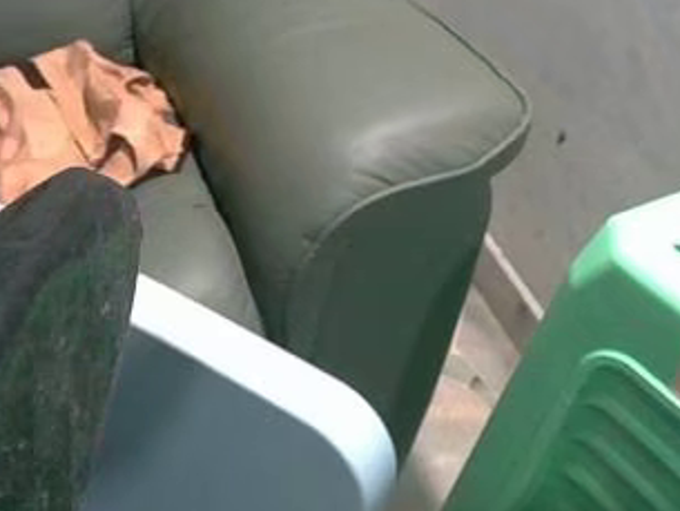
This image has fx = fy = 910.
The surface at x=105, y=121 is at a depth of 0.839 meters.
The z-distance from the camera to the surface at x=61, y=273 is 0.077 meters.
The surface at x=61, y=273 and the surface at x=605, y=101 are 1.073 meters apart.
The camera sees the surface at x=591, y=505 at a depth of 0.638 meters.
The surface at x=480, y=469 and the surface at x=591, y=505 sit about 0.111 meters from each other.
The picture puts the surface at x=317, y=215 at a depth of 0.689 meters.
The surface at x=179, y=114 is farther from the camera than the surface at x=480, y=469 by 0.146 meters.
